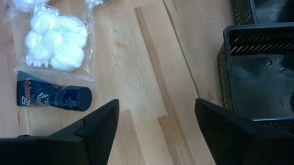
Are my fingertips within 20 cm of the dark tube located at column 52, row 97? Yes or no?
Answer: yes
